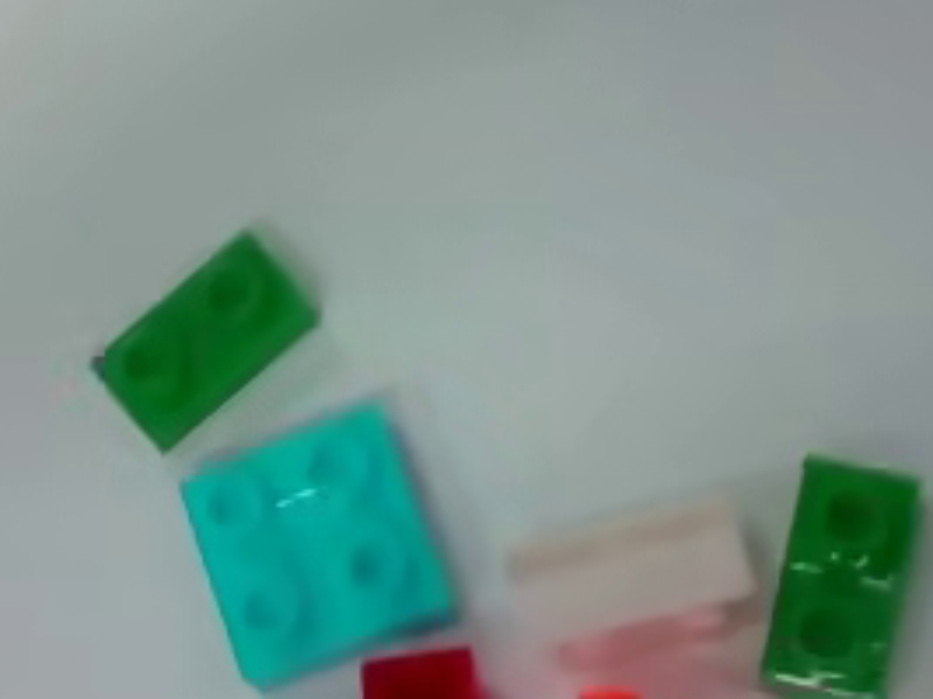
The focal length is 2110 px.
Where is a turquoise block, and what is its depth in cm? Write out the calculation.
Position in the image: (316, 546)
Endpoints: (277, 439), (356, 656)
Span in the image = sqrt((356 - 277)**2 + (656 - 439)**2) = 231 px
Physical span ~ 3.4 cm
Distance from the camera = focal length * physical span / span in the image = 2110 * 3.4 / 231 = 31.1 cm
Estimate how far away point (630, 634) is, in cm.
28.7
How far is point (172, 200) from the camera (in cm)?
33.6
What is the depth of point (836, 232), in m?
0.31
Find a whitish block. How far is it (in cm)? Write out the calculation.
Position in the image: (627, 588)
Endpoints: (526, 617), (747, 551)
Span in the image = sqrt((747 - 526)**2 + (617 - 551)**2) = 231 px
Physical span ~ 3.1 cm
Distance from the camera = focal length * physical span / span in the image = 2110 * 3.1 / 231 = 28.3 cm
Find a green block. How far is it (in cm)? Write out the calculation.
Position in the image: (854, 543)
Endpoints: (781, 573), (904, 600)
Span in the image = sqrt((904 - 781)**2 + (600 - 573)**2) = 126 px
Physical span ~ 1.6 cm
Distance from the camera = focal length * physical span / span in the image = 2110 * 1.6 / 126 = 26.8 cm
